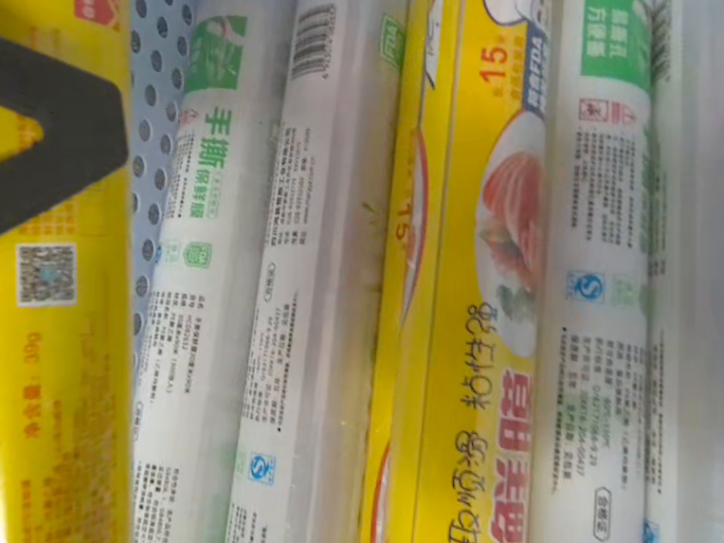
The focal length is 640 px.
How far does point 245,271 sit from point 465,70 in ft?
0.355

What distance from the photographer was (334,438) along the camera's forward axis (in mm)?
227

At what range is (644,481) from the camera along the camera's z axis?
8.05 inches

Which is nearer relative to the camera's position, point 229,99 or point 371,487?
point 371,487

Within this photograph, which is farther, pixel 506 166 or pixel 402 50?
pixel 402 50

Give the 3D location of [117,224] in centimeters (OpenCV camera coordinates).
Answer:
(-4.9, -0.9, 12.2)

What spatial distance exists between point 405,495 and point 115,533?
87mm

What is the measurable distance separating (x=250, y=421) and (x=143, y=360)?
2.04 inches

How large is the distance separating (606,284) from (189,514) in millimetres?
161

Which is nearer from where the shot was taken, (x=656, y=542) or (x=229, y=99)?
(x=656, y=542)

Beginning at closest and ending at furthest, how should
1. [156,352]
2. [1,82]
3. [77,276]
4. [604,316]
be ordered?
[1,82], [77,276], [604,316], [156,352]

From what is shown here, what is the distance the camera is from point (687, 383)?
0.668 feet

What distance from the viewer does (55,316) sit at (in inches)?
4.39

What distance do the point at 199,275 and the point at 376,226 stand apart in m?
0.071

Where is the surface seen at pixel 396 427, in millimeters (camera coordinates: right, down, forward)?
(9, 42, 190)

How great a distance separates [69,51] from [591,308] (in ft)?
0.536

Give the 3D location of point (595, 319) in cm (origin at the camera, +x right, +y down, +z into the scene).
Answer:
(7.0, 1.4, 20.6)

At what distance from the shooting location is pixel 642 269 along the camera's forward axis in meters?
0.214

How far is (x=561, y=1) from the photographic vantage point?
0.750 feet

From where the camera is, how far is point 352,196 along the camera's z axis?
0.240 m

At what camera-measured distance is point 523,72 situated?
201 millimetres

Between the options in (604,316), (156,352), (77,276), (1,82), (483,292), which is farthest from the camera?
(156,352)

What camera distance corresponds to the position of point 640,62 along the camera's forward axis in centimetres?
22.5
